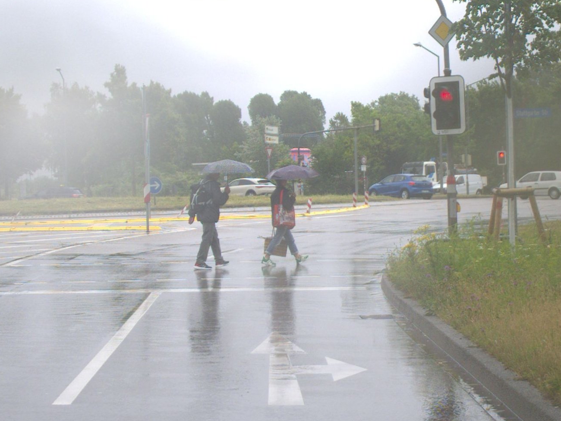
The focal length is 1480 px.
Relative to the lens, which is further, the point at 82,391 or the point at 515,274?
the point at 515,274

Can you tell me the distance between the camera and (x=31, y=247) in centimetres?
3133

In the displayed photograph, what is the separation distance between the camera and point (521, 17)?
1773cm

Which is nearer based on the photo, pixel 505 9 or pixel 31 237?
pixel 505 9

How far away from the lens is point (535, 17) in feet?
57.6

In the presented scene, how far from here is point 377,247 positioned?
62.7 m

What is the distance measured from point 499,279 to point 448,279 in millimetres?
930

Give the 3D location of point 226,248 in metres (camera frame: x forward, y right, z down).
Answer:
(24.61, -0.89, 0.64)

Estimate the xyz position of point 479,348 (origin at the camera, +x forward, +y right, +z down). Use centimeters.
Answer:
(1230, 166, 114)

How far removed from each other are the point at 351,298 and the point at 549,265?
154 feet

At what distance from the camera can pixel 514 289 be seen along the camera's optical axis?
586 inches

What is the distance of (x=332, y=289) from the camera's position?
62.7 m

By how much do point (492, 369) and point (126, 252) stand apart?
89.7 feet

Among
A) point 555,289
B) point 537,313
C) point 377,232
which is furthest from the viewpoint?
point 377,232

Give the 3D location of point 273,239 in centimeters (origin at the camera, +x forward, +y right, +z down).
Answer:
(2552, -11, 49)

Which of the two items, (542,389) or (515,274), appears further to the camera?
(515,274)

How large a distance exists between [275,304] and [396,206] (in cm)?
3728

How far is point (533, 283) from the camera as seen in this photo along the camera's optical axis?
14.5 metres

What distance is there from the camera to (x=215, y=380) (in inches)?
956

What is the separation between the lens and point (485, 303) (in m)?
13.7

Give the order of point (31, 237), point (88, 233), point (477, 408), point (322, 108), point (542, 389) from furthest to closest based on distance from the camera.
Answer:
point (322, 108)
point (88, 233)
point (31, 237)
point (477, 408)
point (542, 389)

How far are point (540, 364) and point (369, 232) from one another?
52372 millimetres

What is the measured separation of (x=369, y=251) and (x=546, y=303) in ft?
161
